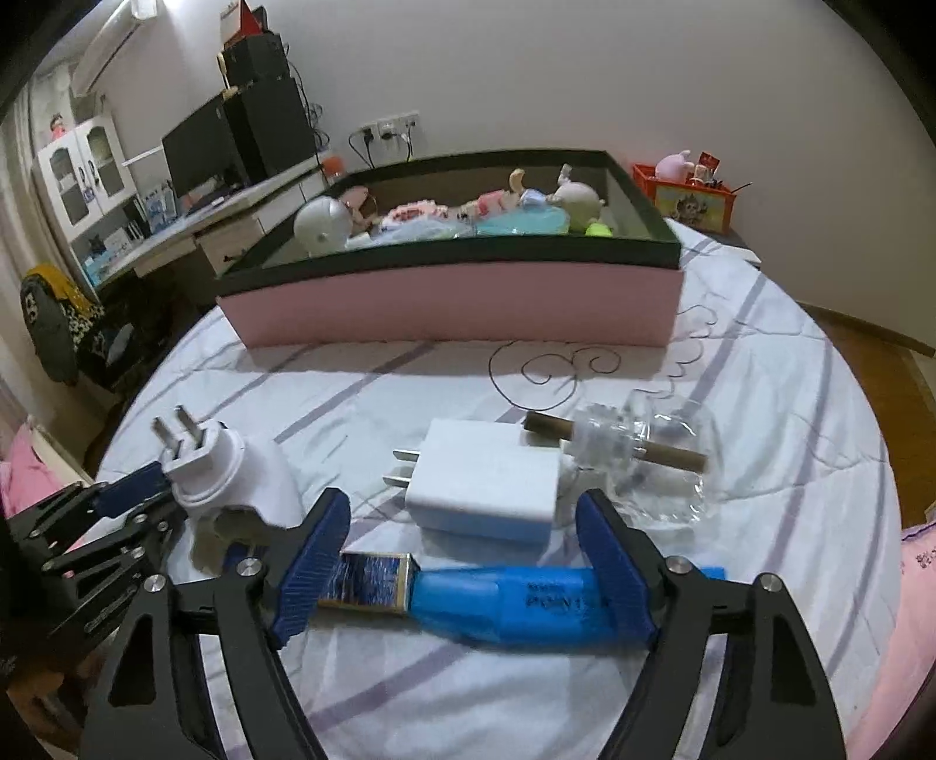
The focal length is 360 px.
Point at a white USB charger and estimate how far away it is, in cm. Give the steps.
Pixel: (486, 480)
Edges: (414, 466), (557, 492)
Size in pixels = sqrt((557 - 414)**2 + (492 - 466)**2) = 145 px
Real size ~ 4.8 cm
Distance from the camera = focal length * real size / size in pixels = 360 * 4.8 / 145 = 11.9 cm
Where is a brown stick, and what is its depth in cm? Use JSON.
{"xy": [675, 458], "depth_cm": 11.2}
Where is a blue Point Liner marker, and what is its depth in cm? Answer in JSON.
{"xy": [509, 603], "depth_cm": 9.2}
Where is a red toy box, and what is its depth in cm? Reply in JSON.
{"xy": [697, 199], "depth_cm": 80.1}
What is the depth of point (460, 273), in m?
0.160
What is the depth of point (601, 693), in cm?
7.5
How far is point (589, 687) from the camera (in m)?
0.077
